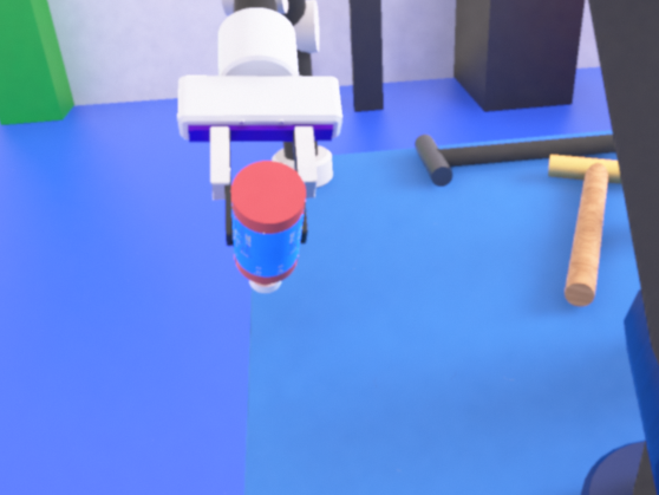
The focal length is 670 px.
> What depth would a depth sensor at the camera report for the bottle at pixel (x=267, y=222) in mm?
about 467 millimeters
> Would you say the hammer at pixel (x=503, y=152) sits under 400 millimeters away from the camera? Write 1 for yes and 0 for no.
0
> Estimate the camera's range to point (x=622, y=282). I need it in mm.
about 613 millimeters
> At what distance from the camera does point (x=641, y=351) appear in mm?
about 327 millimeters
